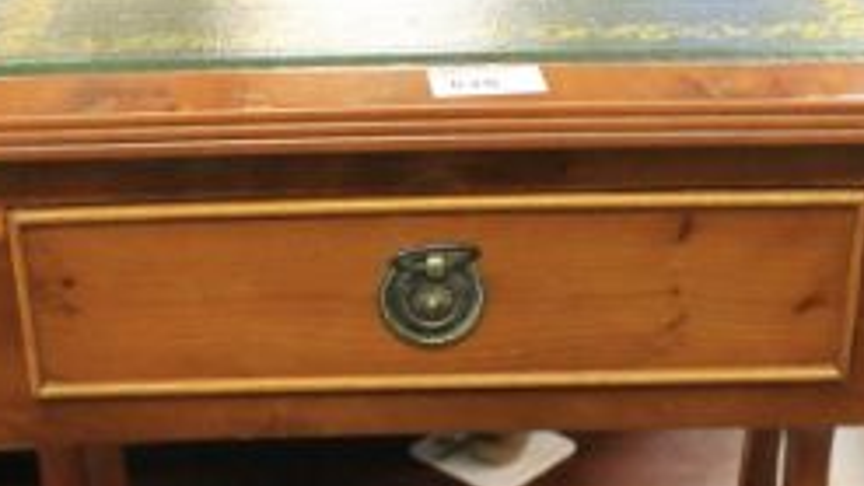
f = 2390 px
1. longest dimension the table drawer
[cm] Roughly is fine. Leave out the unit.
31
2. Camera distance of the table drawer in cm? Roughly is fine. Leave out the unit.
89
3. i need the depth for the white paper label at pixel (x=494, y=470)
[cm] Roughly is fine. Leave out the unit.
144
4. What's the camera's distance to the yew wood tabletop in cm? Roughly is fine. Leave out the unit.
86
